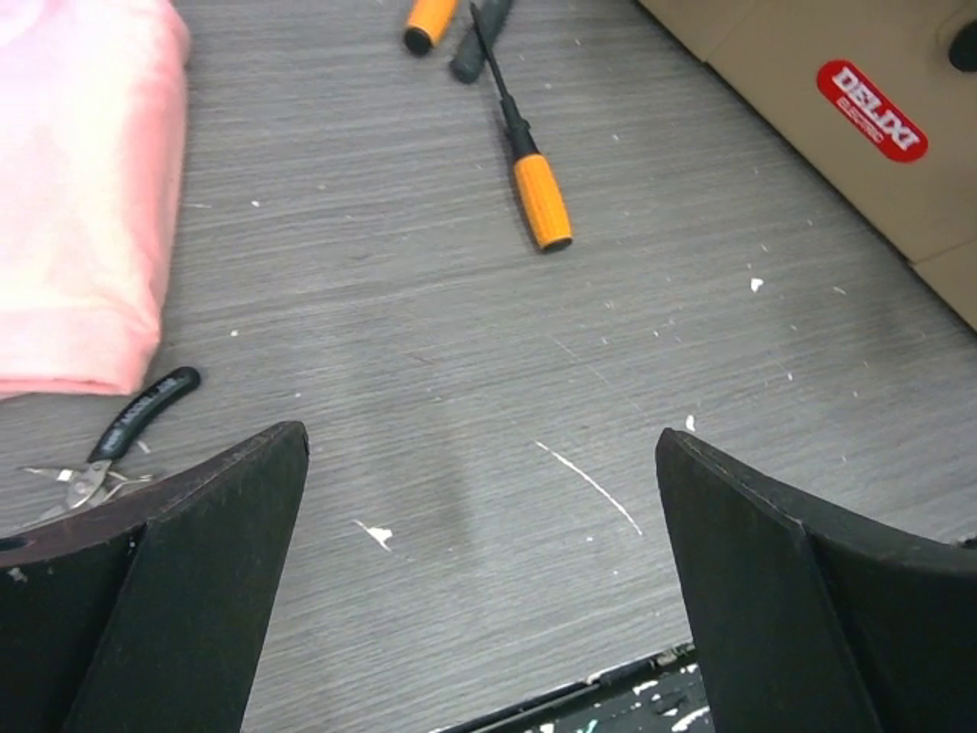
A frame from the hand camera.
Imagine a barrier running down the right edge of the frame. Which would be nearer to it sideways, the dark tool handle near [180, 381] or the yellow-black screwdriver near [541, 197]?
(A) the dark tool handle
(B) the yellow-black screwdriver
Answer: B
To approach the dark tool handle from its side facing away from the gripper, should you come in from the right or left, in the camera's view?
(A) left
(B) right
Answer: A
